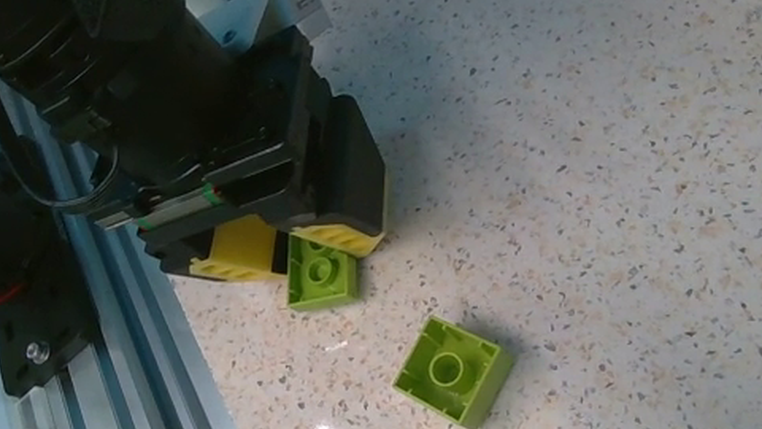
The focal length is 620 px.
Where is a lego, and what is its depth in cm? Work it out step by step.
Pixel: (456, 371)
Edge pixels: (413, 351), (496, 395)
Size in the image = √((496 - 413)² + (395 - 351)²) = 94 px
Physical size ≈ 3.5 cm
Depth = focal length × physical size / size in the image = 620 × 3.5 / 94 = 23.1 cm
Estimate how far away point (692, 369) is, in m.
0.213
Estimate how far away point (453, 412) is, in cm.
22.9
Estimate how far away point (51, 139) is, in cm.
44.5
